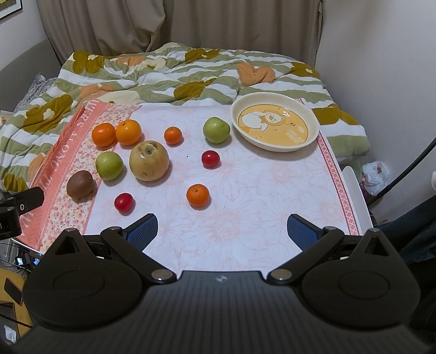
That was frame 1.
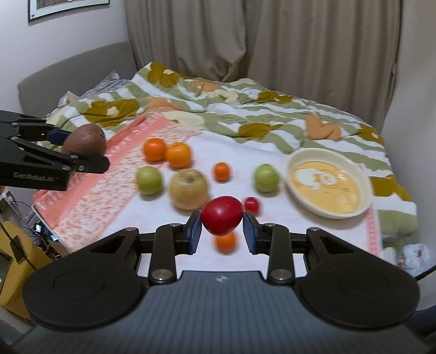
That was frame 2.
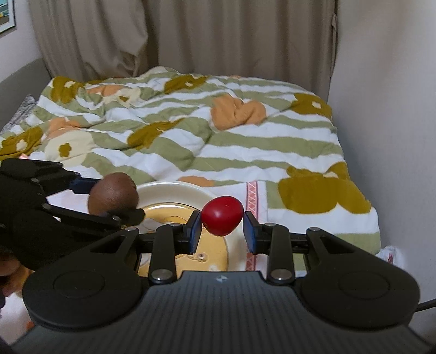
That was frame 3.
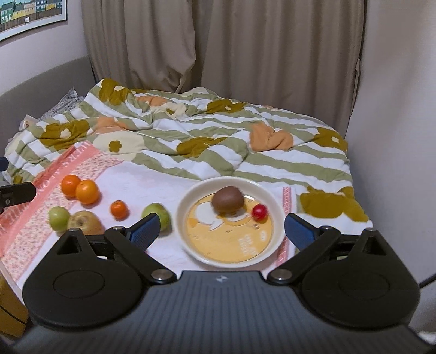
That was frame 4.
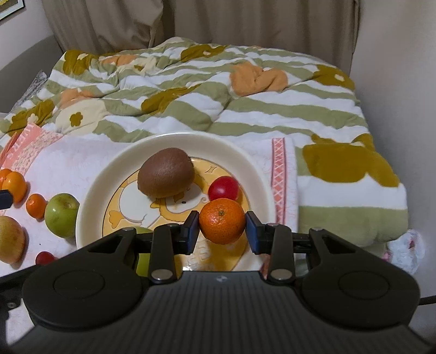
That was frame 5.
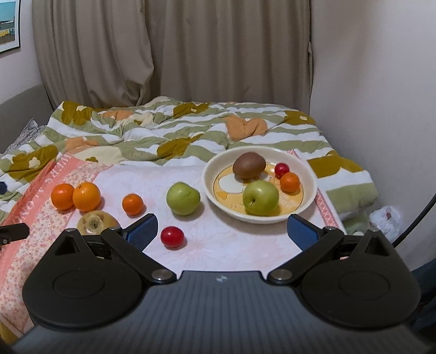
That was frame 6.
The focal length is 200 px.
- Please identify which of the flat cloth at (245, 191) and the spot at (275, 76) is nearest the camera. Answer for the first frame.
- the flat cloth at (245, 191)
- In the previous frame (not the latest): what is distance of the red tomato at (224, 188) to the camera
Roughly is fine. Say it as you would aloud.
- nineteen centimetres
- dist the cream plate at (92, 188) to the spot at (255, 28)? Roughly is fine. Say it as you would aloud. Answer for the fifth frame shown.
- one hundred twenty-two centimetres
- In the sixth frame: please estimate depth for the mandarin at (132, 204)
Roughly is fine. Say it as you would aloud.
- thirty-one centimetres
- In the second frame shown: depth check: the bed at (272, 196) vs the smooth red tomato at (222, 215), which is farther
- the bed
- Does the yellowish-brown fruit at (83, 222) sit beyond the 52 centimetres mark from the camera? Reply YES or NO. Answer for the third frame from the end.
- NO
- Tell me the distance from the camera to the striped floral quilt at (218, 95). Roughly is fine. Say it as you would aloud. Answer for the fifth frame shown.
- sixty-three centimetres
